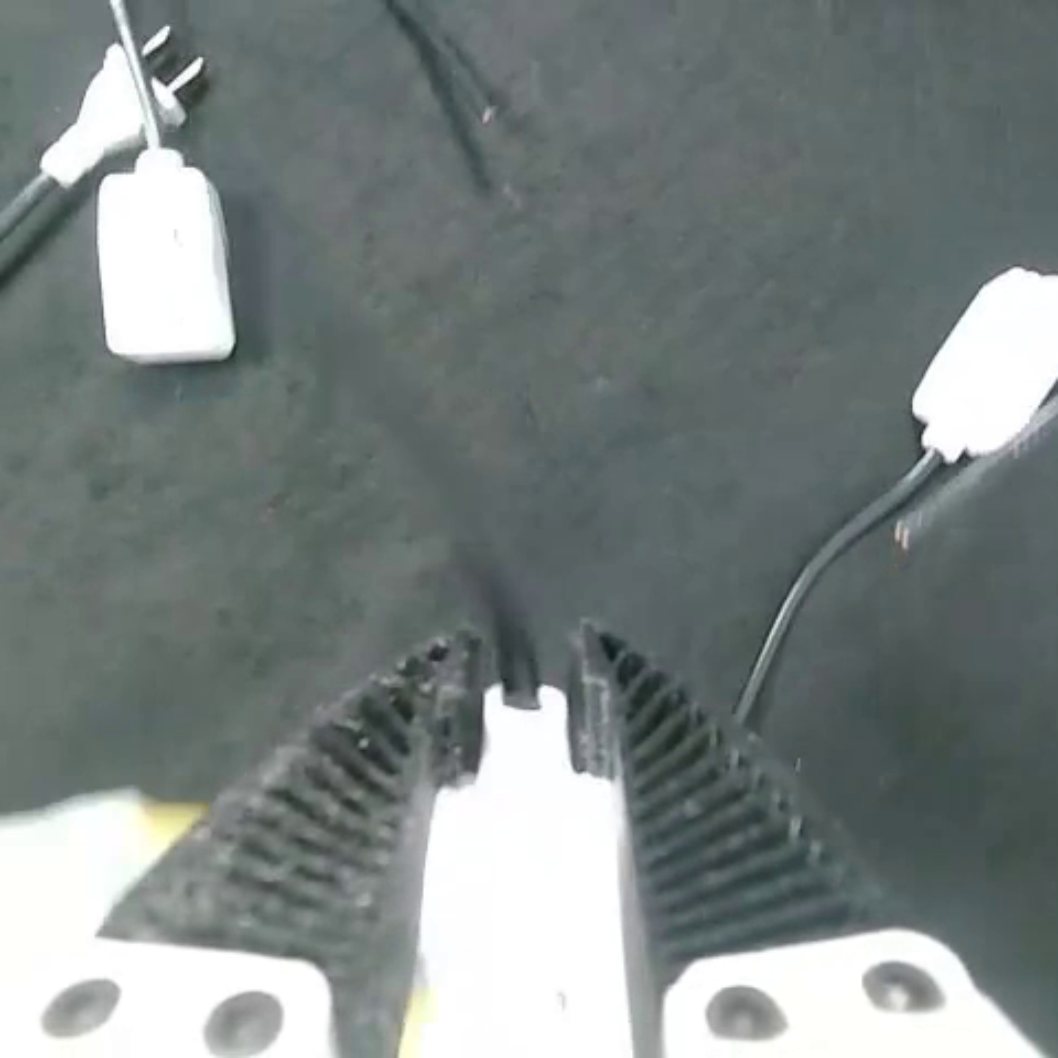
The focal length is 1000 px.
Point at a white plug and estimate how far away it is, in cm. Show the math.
Location: (1010, 347)
Edge pixels: (961, 317), (1050, 390)
Size in pixels = √((1050 − 961)² + (390 − 317)²) = 115 px
Actual size ≈ 3.4 cm
Distance from the camera = focal length × actual size / size in pixels = 1000 × 3.4 / 115 = 29.6 cm
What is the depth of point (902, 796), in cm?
30.3
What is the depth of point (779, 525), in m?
0.30
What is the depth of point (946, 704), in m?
0.31
